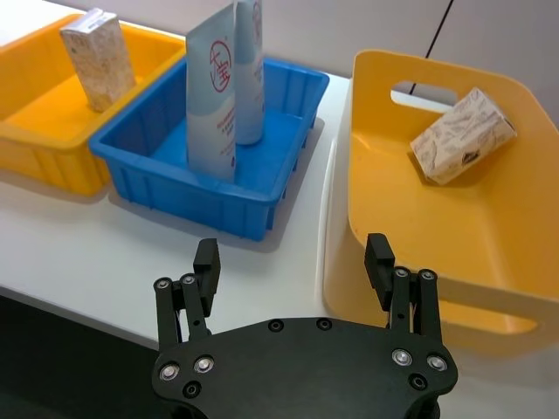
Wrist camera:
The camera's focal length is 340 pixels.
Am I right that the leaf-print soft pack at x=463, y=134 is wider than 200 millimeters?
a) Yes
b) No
b) No
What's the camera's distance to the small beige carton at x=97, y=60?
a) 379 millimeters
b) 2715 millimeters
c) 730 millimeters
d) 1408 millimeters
a) 379 millimeters
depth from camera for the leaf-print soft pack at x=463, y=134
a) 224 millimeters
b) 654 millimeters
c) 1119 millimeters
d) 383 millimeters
d) 383 millimeters
